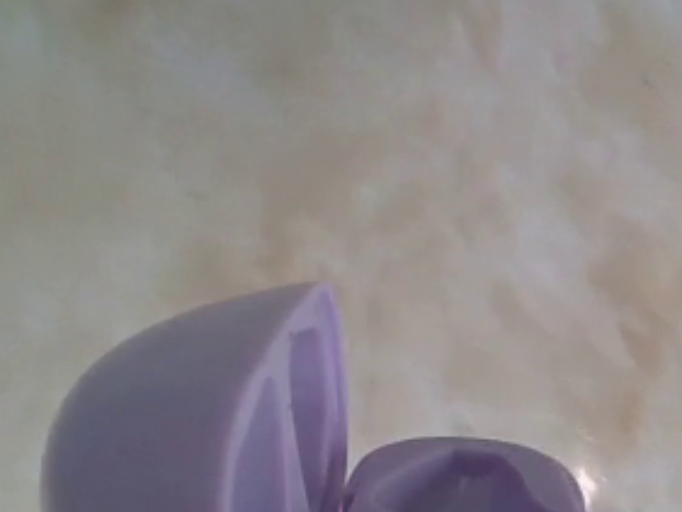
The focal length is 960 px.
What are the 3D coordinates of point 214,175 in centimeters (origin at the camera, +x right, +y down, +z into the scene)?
(-3.4, -2.2, 26.8)

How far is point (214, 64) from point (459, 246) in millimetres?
88

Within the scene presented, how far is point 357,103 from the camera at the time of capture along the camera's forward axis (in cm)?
28.9

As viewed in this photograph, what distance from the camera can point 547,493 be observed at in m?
0.08

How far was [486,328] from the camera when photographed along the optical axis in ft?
0.93

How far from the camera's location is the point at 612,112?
321mm

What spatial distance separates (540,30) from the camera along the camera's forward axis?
0.32 metres

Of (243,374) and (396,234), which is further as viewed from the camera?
(396,234)

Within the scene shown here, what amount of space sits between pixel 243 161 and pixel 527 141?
9.4 cm

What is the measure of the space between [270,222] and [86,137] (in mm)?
52

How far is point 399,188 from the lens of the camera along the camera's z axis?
28.6cm

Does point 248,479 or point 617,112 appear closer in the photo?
point 248,479

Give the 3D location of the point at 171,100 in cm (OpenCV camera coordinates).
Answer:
(-4.5, -4.2, 26.9)

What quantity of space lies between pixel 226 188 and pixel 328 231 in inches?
1.21

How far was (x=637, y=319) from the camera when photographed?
0.30 metres

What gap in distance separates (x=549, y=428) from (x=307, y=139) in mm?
112

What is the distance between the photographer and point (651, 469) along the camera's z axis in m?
0.29

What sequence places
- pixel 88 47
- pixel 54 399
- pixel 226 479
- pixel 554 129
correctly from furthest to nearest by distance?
pixel 554 129 > pixel 88 47 > pixel 54 399 > pixel 226 479

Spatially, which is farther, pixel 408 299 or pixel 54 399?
pixel 408 299

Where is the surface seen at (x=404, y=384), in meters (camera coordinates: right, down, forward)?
(0.018, 0.037, 0.271)

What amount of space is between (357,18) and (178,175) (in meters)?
0.08

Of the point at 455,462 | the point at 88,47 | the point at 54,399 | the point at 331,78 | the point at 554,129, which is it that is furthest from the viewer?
the point at 554,129

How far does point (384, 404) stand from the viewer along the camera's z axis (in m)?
0.27
